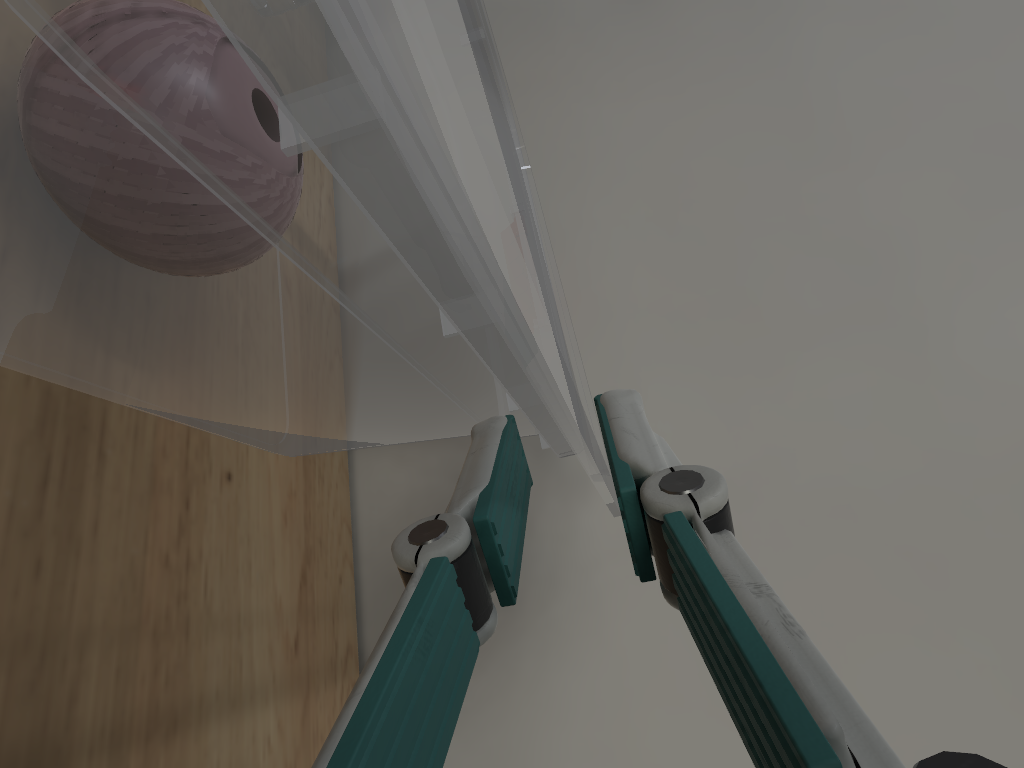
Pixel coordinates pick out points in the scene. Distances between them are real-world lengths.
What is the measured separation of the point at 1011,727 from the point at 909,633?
0.066 meters

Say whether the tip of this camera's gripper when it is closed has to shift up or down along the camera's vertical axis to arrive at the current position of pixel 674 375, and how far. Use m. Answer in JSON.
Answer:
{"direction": "up", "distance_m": 0.030}

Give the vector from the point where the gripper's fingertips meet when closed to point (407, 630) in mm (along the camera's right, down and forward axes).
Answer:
(-32, 18, -68)

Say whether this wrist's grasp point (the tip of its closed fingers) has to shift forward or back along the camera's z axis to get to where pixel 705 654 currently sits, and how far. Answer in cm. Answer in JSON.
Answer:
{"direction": "back", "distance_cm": 6.5}

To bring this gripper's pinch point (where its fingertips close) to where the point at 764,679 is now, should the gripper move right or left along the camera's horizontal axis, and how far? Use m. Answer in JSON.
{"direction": "right", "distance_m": 0.017}

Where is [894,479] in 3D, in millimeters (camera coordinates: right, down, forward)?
(259, 65, 416)

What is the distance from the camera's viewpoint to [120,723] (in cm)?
24.8

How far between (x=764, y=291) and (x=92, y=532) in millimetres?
460

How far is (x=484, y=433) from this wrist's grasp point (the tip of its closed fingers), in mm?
24

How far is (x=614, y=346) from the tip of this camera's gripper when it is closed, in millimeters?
339

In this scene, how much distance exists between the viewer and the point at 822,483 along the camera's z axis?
1.394 ft

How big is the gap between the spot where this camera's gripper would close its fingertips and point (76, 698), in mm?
213

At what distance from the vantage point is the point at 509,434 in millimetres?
174

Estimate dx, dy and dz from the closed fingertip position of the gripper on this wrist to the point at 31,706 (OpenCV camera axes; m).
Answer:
(-0.183, 0.090, 0.045)

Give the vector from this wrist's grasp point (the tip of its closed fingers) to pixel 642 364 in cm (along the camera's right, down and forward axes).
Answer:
(8.9, -3.8, 31.6)

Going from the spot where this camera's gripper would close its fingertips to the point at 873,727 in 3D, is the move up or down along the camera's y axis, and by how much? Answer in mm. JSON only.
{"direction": "down", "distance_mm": 18}

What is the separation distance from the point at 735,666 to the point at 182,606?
292 millimetres

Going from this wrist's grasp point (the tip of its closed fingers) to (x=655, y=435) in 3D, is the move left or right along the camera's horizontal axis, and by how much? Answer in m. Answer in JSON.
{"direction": "right", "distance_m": 0.022}

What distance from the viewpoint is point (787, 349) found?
0.465m

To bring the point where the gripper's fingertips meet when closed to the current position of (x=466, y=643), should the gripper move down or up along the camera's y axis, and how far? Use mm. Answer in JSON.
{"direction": "down", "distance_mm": 29}
